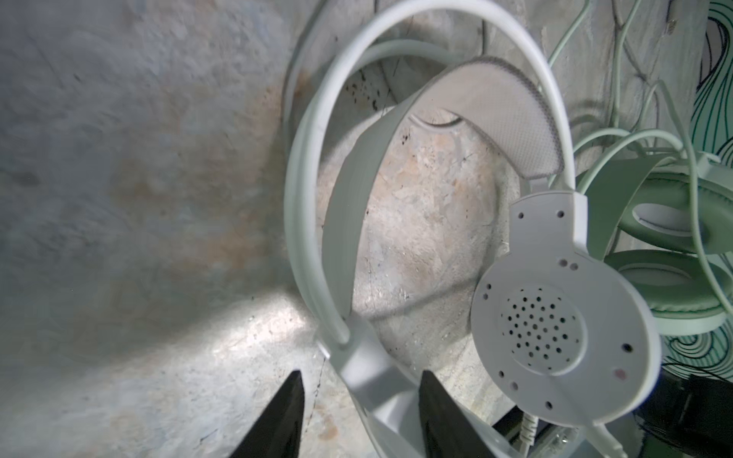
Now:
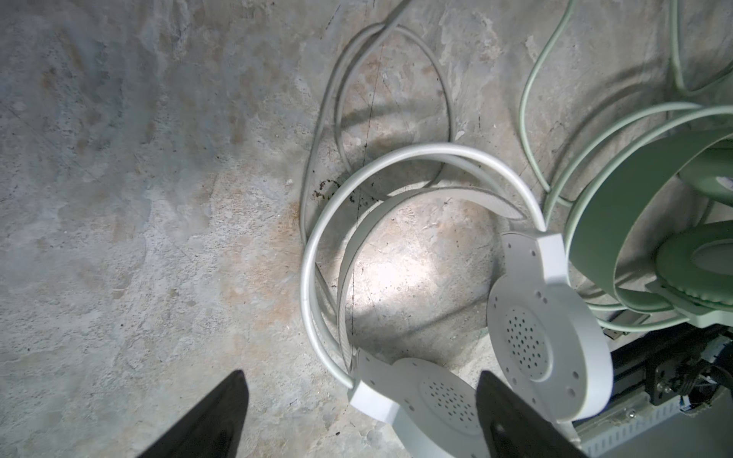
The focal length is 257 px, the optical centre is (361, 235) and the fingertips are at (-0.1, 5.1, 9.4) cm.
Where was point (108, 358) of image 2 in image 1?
out of view
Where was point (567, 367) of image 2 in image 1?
[613, 340]
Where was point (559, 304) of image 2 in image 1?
[596, 267]
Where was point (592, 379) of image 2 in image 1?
[654, 349]
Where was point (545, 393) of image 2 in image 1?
[574, 386]
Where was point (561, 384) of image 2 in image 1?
[603, 366]
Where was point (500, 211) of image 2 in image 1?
[528, 162]
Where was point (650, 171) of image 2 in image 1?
[617, 186]
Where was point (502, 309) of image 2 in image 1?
[500, 295]
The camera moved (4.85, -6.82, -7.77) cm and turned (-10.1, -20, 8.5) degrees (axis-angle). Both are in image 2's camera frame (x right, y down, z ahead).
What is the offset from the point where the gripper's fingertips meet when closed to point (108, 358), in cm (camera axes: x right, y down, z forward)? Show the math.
Same point in image 1: out of view, so can't triangulate
Estimated depth ≈ 18.9 cm
Right of the camera ≈ -18.6 cm
Down from the camera ≈ 8.4 cm
From the fingertips = (right, down, depth) - fingertips = (-18.6, 8.4, 18.9) - (-0.1, 5.1, 9.4) = (-18.5, 3.3, 9.5) cm
Would closing now pinch that exact spot? no
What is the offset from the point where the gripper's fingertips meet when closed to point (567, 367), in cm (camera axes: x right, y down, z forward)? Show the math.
Same point in image 1: (613, 340)
Lens distortion: small
Without the rotation = (613, 340) rotated by (10.1, 20, -8.5) degrees = (887, 271)
Disparity in x = 887 - 567 = 320 px
Pixels from centre = 887 - 361 = 526 px
Depth = (focal length * move right - pixels from centre * move ahead) / disparity = (257 * 4.85 - 526 * (-7.77)) / 320 = (1246.45 - (-4087.02)) / 320 = 5333.47 / 320 = 16.7 cm
Right of the camera ≈ 13.5 cm
Down from the camera ≈ 8.0 cm
From the fingertips = (right, down, depth) - fingertips = (13.5, 8.0, 16.7) - (-0.1, 5.1, 9.4) = (13.6, 2.9, 7.3) cm
Would closing now pinch that exact spot? no
